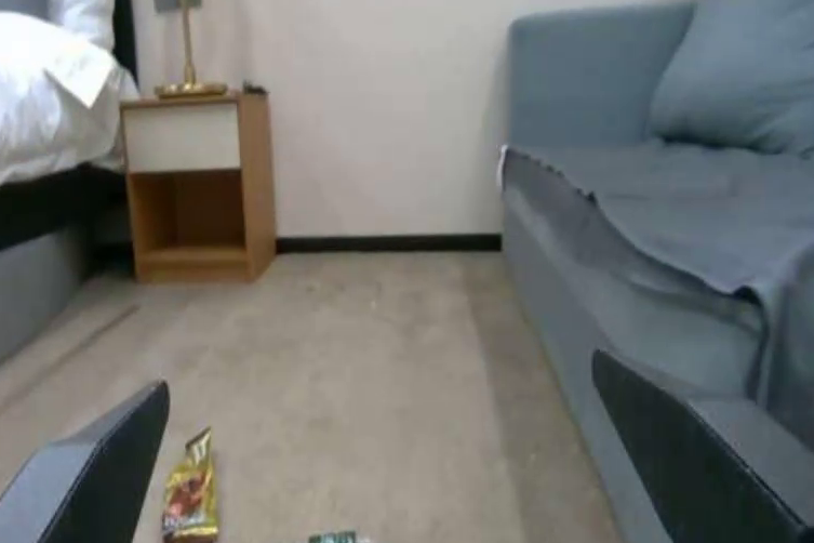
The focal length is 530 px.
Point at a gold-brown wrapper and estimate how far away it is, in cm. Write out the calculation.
Position in the image: (190, 492)
Edge pixels: (164, 491), (216, 487)
Apparent size = √((216 - 164)² + (491 - 487)²) = 52 px
Physical size ≈ 7.4 cm
Depth = focal length · physical size / apparent size = 530 · 7.4 / 52 = 75.4 cm
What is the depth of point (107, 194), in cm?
168.9
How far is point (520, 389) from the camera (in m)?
1.00
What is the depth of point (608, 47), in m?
1.53
